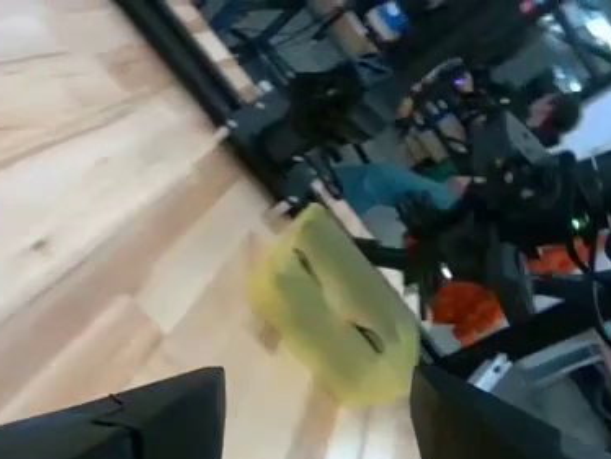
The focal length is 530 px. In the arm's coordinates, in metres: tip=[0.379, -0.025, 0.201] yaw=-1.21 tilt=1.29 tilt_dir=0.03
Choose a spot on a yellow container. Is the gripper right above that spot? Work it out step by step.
Yellow container: pixel (342, 319)
Going straight down, the gripper lands: below the image
Offset right in the image ≈ 0.232 m
Offset up in the image ≈ 0.268 m
Image right, in the arm's axes = (cos(yaw), sin(yaw)) = (cos(-1.21), sin(-1.21)) = (0.353, -0.936)
Image up, in the arm's axes = (-sin(yaw), cos(yaw)) = (0.936, 0.353)
Move = offset right * image right + offset up * image up = 0.232 * (0.353, -0.936) + 0.268 * (0.936, 0.353) = (0.333, -0.123) m
Target = tip + move = (0.379, -0.025) + (0.333, -0.123) = (0.712, -0.148) m
Distance to move = sqrt(0.333^2 + (-0.123)^2) = 0.355 m
Lined up (within 0.02 m)? 0.355 >= 0.02, so no
